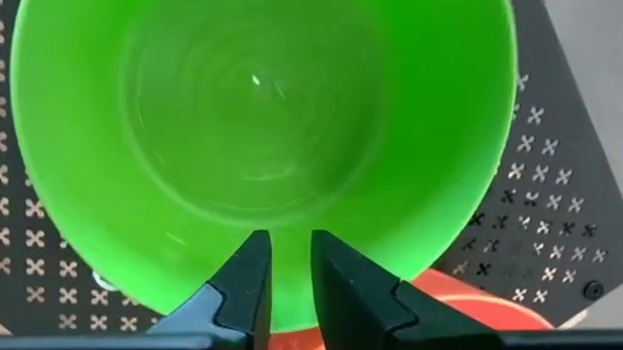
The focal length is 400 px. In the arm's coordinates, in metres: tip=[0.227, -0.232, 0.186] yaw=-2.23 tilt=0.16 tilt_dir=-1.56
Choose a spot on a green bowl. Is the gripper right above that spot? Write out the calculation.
Green bowl: at (276, 97)
Where the gripper would land: (277, 205)
Gap right in the image ≈ 0.000 m
Gap up in the image ≈ 0.039 m
Image right, in the arm's axes = (cos(yaw), sin(yaw)) = (cos(-2.23), sin(-2.23)) = (-0.612, -0.790)
Image up, in the arm's axes = (-sin(yaw), cos(yaw)) = (0.790, -0.612)
Move = gap right · image right + gap up · image up = 0.000 · (-0.612, -0.790) + 0.039 · (0.790, -0.612) = (0.031, -0.024) m
Target = tip + move = (0.227, -0.232) + (0.031, -0.024) = (0.258, -0.256) m
Length of the move = √(0.031² + (-0.024)²) = 0.039 m
Lined up (within 0.02 m)? 0.039 ≥ 0.02, so no
